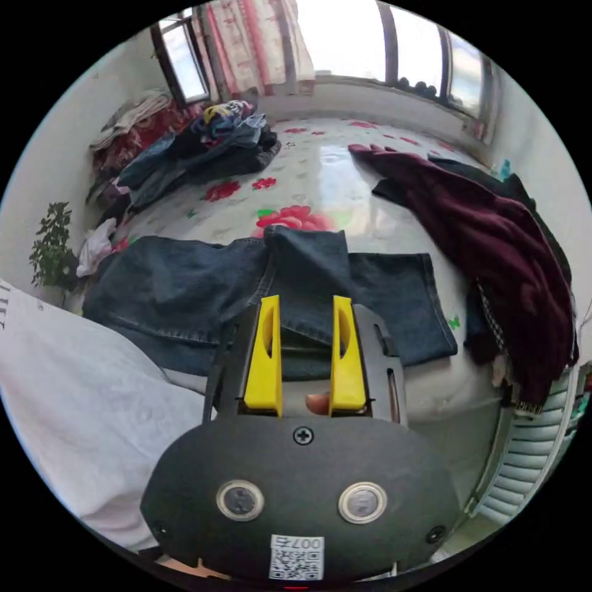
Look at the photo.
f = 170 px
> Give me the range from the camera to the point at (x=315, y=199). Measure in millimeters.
489 millimeters
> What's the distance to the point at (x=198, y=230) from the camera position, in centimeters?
49.8 centimeters
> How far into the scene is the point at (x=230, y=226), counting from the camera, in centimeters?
48.1 centimeters
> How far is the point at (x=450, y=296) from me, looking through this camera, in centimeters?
31.9 centimeters
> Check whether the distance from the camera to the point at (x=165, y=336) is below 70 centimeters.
yes
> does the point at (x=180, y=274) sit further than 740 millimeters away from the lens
no
